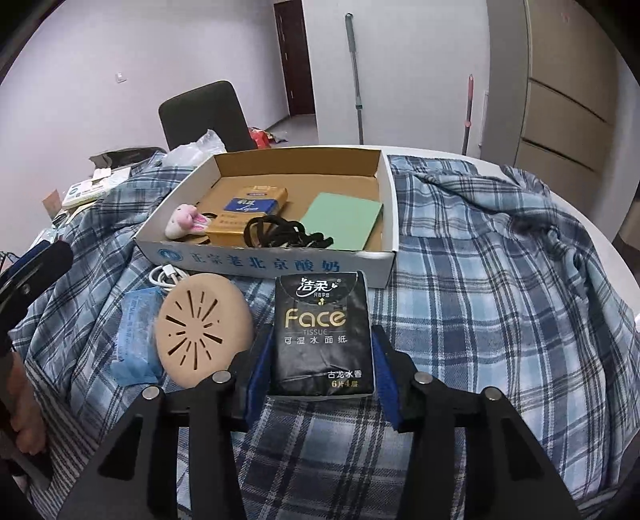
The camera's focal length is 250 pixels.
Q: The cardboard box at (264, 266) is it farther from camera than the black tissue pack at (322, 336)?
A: yes
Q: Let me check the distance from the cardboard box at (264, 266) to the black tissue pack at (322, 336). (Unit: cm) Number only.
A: 9.4
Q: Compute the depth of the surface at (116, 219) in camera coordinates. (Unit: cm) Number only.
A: 26.7
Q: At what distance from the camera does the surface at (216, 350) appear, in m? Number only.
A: 0.133
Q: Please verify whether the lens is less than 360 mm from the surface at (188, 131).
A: no
